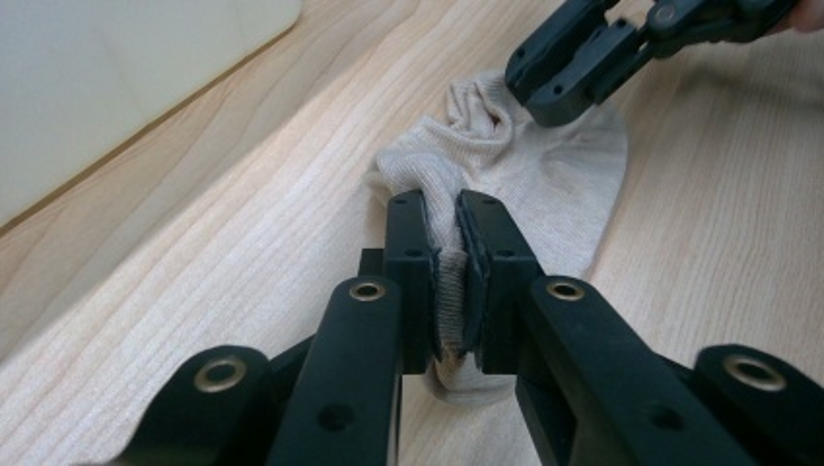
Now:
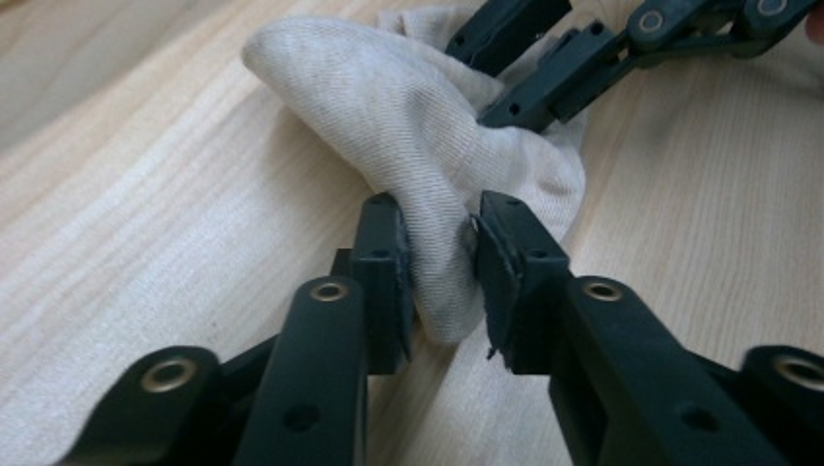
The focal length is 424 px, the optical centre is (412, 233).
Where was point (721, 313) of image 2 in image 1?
[738, 277]
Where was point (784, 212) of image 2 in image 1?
[798, 201]
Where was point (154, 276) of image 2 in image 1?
[322, 246]
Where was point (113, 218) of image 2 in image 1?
[293, 210]
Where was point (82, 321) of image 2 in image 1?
[283, 272]
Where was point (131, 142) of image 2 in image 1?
[297, 163]
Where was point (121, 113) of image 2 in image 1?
[289, 145]
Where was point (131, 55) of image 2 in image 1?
[290, 106]
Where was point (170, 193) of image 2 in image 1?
[325, 194]
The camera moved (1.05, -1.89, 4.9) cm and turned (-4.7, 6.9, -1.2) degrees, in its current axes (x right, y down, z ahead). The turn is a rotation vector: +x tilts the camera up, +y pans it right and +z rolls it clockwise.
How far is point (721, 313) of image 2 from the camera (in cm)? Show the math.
In image 1: (738, 277)
Lens distortion: small
Without the rotation = (738, 277) rotated by (4.7, -6.9, 1.2) degrees = (661, 246)
Disparity in y = 246 - 313 = -67 px
Pixels from centre = 246 - 233 = 13 px
Depth = (focal length * move down - pixels from centre * move ahead) / disparity = (424 * (-1.89) - 13 * 4.9) / (-67) = (-801.36 - 63.7) / (-67) = -865.06 / (-67) = 12.9 cm
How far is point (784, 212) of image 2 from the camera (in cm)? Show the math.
In image 1: (798, 201)
Lens distortion: small
Without the rotation = (798, 201) rotated by (4.7, -6.9, 1.2) degrees = (717, 177)
Disparity in x = 717 - 784 = -67 px
Pixels from centre = 717 - 412 = 305 px
Depth = (focal length * move right - pixels from centre * move ahead) / disparity = (424 * 1.05 - 305 * 4.9) / (-67) = (445.2 - 1494.5) / (-67) = -1049.3 / (-67) = 15.7 cm
